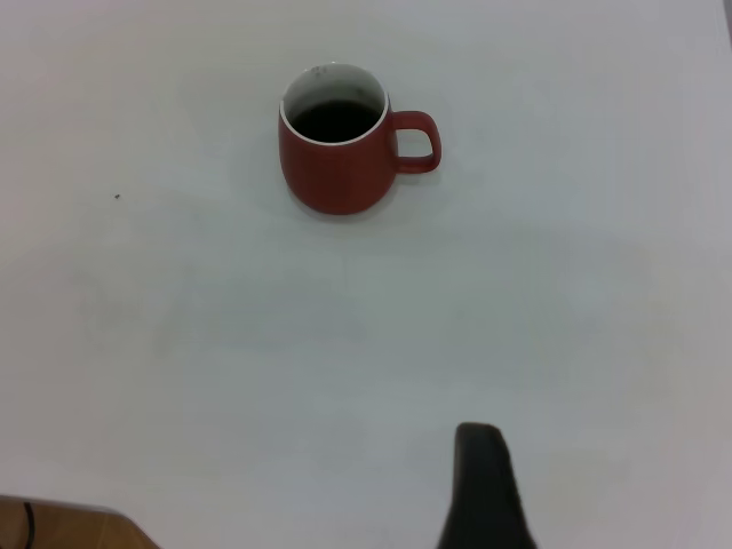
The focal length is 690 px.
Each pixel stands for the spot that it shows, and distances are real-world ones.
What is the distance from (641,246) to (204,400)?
1.182 ft

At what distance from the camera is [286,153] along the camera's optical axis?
0.531 metres

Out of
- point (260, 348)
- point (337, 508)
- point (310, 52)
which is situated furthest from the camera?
point (310, 52)

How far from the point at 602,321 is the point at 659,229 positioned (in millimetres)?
102

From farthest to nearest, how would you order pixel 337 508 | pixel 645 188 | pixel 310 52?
pixel 310 52
pixel 645 188
pixel 337 508

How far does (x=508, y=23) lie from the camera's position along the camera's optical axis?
682 millimetres

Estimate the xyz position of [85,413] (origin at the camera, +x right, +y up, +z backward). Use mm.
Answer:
(-195, -95, -498)

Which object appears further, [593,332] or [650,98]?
[650,98]

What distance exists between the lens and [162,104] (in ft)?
2.085

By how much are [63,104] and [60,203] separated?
10.9 cm

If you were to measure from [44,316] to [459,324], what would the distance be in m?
0.316

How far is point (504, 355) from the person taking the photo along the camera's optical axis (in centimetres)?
51.7

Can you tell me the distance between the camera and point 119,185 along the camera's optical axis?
592 millimetres

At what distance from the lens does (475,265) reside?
55.3cm

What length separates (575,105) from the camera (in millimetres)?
632

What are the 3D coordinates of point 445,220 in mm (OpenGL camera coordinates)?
(71, 50, -574)

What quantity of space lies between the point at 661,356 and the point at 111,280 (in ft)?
1.384

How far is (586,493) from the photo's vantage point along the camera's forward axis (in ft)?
1.538

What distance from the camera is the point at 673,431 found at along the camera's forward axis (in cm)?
48.9

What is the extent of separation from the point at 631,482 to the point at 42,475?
0.399m

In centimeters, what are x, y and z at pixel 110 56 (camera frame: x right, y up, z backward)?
(-23.6, 21.2, -66.5)

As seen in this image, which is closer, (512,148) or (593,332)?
(593,332)

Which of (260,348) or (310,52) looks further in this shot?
(310,52)
